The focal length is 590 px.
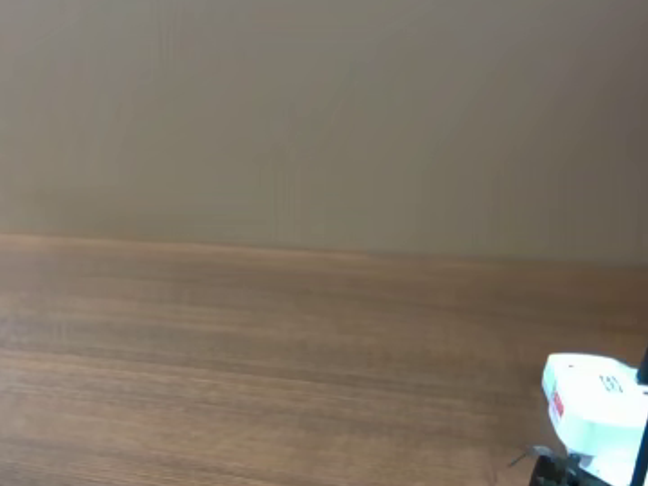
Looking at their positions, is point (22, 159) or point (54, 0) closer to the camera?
point (54, 0)

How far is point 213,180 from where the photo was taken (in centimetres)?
62.8

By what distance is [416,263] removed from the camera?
62.5 centimetres

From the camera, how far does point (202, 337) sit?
47.6cm

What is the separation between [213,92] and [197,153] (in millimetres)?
67

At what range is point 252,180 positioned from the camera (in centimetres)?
62.6

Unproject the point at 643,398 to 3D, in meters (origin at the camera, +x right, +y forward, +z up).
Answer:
(0.172, 0.337, -0.085)

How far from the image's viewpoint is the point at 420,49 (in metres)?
0.566

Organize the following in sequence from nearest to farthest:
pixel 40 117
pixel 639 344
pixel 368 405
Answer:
1. pixel 368 405
2. pixel 639 344
3. pixel 40 117

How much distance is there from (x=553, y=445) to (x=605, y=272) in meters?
0.296

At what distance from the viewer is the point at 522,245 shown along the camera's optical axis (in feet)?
2.096

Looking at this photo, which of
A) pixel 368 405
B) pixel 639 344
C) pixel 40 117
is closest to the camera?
pixel 368 405

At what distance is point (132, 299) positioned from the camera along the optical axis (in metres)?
0.529

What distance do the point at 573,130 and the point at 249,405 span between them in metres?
0.407

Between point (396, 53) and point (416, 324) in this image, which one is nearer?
point (416, 324)

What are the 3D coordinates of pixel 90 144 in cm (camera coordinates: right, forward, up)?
(-25.6, 61.8, 10.8)

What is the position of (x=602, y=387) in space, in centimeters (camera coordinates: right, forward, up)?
(15.3, 34.3, -8.1)

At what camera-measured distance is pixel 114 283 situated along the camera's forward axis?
55.5 centimetres

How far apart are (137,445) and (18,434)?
8.1cm

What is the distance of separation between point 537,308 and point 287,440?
0.285 meters

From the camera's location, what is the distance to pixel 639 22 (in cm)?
55.1

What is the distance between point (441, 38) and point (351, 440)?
37.6 centimetres

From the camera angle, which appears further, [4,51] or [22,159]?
[22,159]
